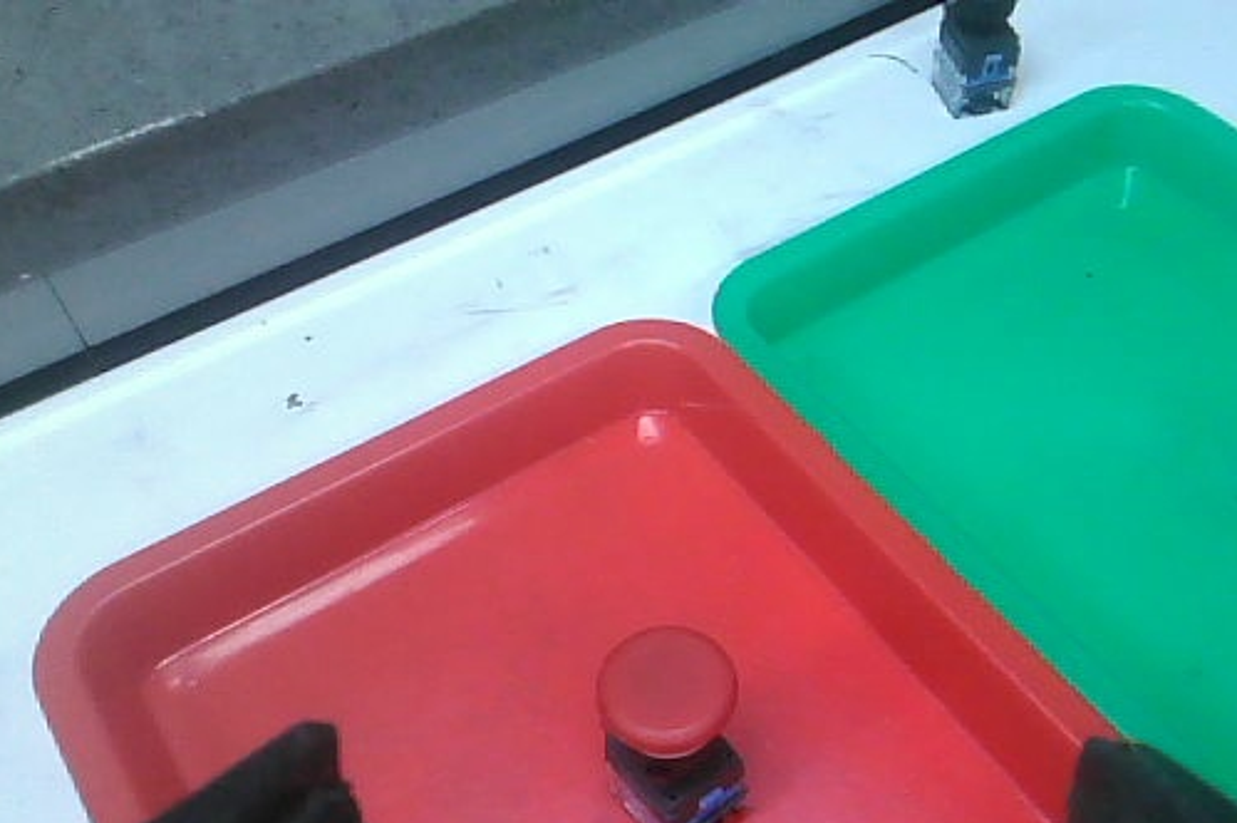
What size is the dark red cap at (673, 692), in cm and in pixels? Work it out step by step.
Real span ≈ 3.6 cm
Edges: (598, 692), (735, 692)
Span in pixels = 735 − 598 = 137 px
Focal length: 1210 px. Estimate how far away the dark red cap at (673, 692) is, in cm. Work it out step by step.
Depth = focal length × real span ÷ span in pixels = 1210 × 3.6 ÷ 137 = 31.8 cm
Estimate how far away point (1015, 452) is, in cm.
46.9
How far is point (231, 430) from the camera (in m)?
0.483
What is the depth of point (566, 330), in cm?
51.7
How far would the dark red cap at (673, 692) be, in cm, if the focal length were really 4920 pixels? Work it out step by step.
Depth = focal length × real span ÷ span in pixels = 4920 × 3.6 ÷ 137 = 129.3 cm
